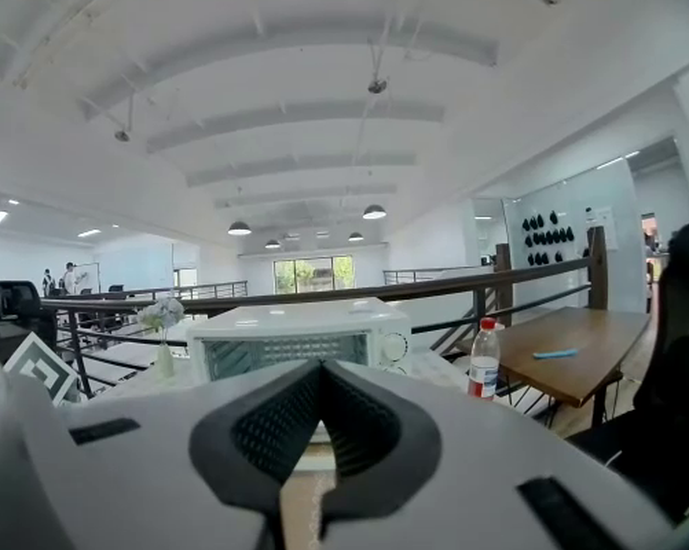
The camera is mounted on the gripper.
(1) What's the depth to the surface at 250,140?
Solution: Looks like 321.0 cm.
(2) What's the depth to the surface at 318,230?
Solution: Looks like 671.9 cm.
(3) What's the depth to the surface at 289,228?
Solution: Looks like 663.2 cm.
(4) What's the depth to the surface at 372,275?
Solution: Looks like 680.0 cm.
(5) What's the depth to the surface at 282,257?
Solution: Looks like 661.5 cm.
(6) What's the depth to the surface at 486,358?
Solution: Looks like 40.6 cm.
